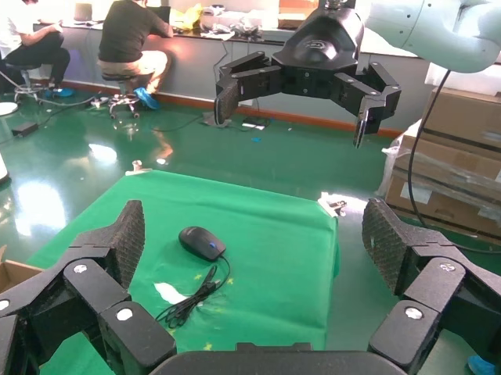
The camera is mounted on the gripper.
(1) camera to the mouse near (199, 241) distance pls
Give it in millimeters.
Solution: 706 millimeters.
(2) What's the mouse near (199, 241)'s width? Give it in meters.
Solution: 0.059 meters.
